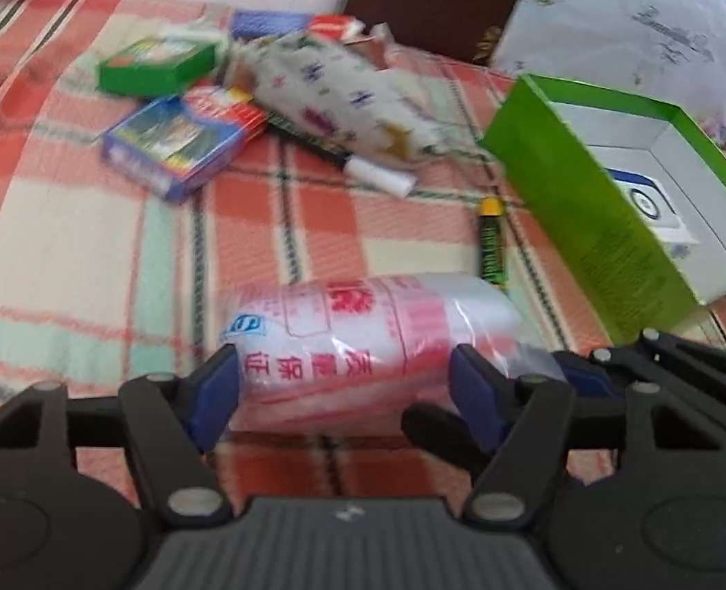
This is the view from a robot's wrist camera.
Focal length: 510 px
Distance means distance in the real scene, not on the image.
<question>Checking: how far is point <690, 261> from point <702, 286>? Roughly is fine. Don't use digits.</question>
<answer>Twenty-seven millimetres.</answer>
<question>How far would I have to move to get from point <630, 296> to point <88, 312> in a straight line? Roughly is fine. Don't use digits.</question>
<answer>Three hundred five millimetres.</answer>
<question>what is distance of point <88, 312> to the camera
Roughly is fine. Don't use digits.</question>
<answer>Two hundred three millimetres.</answer>
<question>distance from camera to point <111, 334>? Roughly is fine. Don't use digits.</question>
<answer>Two hundred two millimetres.</answer>
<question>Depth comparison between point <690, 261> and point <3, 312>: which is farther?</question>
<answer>Point <690, 261>.</answer>
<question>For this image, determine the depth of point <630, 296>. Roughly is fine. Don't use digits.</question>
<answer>Two hundred ninety-seven millimetres.</answer>
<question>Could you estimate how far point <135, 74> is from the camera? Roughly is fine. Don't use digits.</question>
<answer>Two hundred sixty-seven millimetres.</answer>
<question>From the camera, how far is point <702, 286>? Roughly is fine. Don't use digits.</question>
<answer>Three hundred eighty-eight millimetres.</answer>
